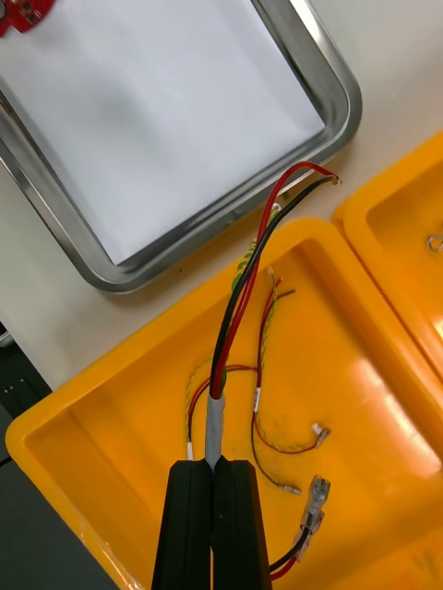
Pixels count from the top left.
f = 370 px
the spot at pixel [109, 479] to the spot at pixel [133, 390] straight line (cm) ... 8.9
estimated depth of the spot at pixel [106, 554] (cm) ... 29.6
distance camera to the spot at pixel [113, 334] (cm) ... 33.8
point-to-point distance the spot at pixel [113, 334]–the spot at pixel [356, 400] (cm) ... 22.9
